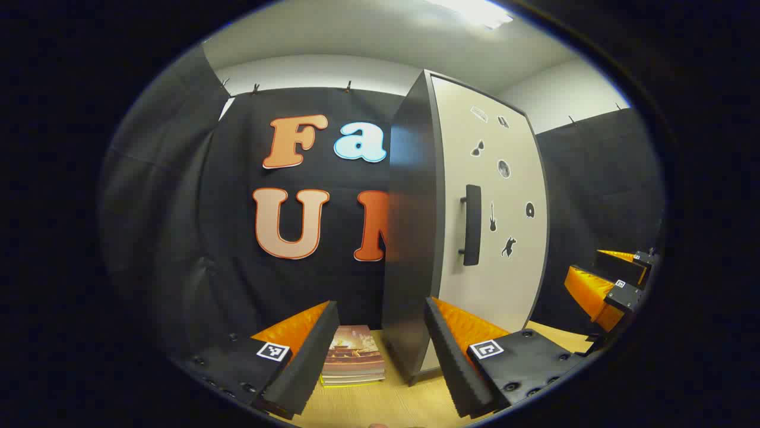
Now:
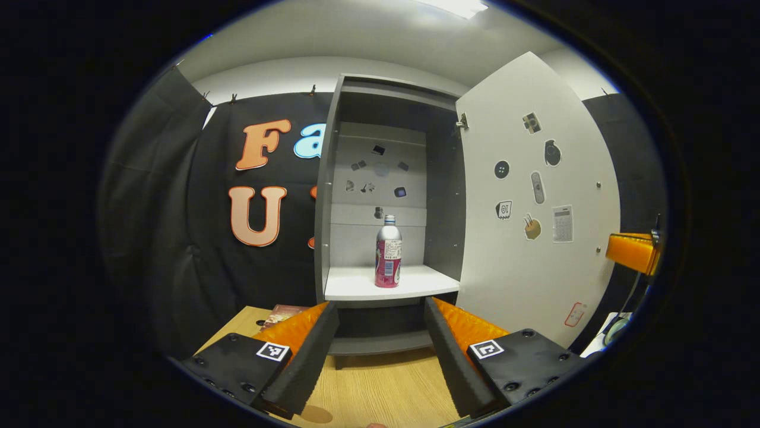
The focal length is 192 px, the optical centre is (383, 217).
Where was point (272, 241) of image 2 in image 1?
[310, 253]
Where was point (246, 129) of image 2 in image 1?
[273, 123]
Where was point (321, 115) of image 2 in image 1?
[362, 113]
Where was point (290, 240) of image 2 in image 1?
[332, 252]
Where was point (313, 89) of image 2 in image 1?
[349, 85]
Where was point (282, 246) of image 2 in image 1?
[321, 259]
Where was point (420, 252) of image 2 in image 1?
hidden
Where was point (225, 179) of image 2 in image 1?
[247, 179]
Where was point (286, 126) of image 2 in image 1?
[322, 122]
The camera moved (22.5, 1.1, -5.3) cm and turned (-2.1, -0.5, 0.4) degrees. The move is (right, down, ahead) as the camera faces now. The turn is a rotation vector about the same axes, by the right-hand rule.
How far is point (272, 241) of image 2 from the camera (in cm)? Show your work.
Match in image 1: (310, 253)
Lens distortion: too large to triangulate
Depth ≈ 75.9 cm
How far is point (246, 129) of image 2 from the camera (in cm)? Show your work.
Match in image 1: (273, 123)
Lens distortion: too large to triangulate
Depth ≈ 74.6 cm
